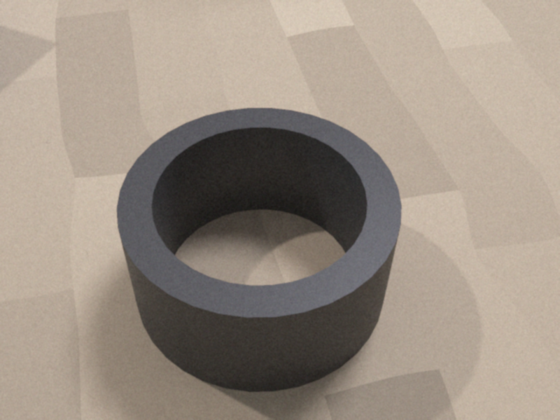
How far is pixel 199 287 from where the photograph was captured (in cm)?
21.4

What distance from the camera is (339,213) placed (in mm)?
277

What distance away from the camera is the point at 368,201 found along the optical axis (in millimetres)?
240

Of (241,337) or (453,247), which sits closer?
(241,337)

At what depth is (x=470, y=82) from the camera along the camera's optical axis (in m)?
0.366

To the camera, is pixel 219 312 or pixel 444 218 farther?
pixel 444 218

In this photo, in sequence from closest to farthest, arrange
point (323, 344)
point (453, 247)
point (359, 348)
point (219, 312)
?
point (219, 312) → point (323, 344) → point (359, 348) → point (453, 247)

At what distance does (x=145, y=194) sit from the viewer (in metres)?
0.241

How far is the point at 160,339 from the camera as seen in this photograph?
0.800ft

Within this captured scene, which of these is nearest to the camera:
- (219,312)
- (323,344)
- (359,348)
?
(219,312)

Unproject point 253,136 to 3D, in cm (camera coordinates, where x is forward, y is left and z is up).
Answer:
(27.0, 1.0, 2.9)

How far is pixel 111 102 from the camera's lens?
35.0 centimetres

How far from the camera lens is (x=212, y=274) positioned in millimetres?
278

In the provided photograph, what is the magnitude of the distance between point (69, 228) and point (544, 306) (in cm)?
19.9

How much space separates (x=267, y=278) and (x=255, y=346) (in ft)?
0.193

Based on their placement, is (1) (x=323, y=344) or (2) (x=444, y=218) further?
(2) (x=444, y=218)

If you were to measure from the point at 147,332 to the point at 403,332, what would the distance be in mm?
97

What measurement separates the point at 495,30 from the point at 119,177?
237 mm

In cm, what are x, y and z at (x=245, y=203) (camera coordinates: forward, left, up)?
(29.7, 1.5, 0.3)

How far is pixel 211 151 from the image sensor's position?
0.268m

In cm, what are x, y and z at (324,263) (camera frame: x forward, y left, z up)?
(28.2, -1.8, -2.2)

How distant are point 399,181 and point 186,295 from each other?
0.455 ft

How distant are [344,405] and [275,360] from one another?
0.033m
